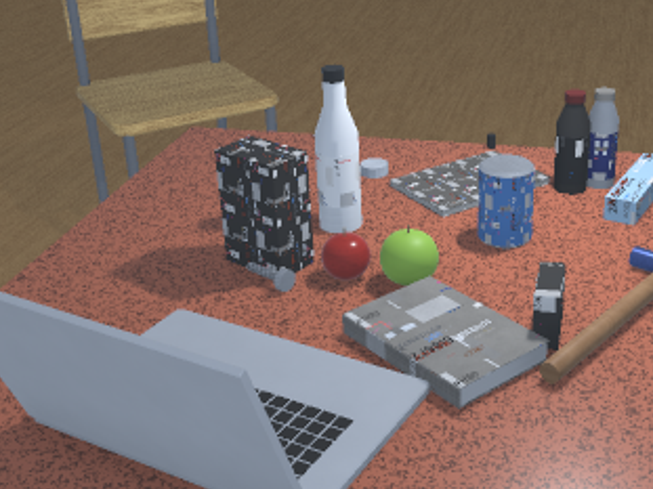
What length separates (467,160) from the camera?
1566 mm

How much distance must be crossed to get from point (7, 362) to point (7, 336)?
0.06 metres

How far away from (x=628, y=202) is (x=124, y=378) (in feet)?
2.61

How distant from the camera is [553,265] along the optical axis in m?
1.12

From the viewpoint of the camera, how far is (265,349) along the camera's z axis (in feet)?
3.62

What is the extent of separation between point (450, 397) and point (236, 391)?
1.109 feet

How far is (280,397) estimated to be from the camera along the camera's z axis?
1.02m

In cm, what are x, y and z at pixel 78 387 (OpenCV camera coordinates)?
(-21.9, 12.7, 89.7)

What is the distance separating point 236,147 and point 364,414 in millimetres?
426

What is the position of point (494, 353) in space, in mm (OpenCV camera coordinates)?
(180, 117, 1043)

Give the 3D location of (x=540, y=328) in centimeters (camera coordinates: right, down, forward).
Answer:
(23.8, 9.3, 107.8)

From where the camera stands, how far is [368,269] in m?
1.28

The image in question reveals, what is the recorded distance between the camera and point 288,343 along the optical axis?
1112 mm

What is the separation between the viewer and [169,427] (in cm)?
85.7

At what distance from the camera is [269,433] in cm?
76.8

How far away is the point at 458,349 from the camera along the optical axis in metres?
1.05
